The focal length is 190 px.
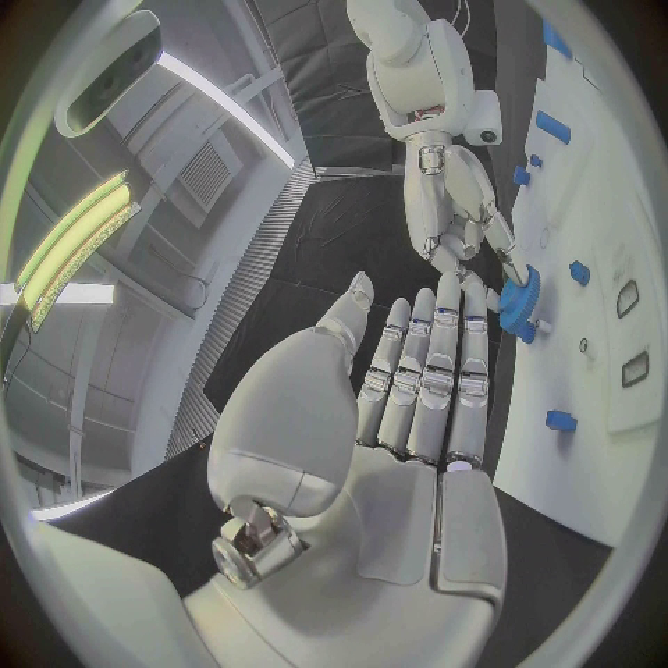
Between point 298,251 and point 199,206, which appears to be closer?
point 298,251

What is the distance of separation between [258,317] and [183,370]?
0.956 m

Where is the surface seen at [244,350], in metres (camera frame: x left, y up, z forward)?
(0.530, -0.064, 1.001)

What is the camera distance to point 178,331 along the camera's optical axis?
56.75 inches

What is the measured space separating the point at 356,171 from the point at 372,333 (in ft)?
3.352

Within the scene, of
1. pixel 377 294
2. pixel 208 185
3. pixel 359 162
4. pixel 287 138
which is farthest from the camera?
pixel 287 138

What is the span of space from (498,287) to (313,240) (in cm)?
99.5

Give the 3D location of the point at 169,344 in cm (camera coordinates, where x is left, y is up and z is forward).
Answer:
(165.0, -6.6, 141.7)

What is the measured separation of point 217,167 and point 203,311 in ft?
4.043

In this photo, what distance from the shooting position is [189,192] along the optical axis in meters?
1.298

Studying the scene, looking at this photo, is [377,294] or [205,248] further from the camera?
[205,248]

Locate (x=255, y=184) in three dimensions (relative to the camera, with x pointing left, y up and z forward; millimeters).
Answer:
(940, 1408, 1791)

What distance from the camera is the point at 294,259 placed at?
1096mm

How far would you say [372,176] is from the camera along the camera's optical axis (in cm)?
108.5

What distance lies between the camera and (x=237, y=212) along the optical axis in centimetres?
168.4

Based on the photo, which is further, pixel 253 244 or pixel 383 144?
pixel 253 244

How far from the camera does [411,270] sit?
77.3 cm

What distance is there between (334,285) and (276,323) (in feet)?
1.161

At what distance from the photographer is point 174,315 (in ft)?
4.594

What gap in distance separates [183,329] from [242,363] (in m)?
1.080

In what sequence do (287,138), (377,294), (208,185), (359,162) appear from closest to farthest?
(377,294), (359,162), (208,185), (287,138)

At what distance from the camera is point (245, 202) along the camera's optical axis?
1.714 m

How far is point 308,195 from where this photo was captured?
127.8 centimetres
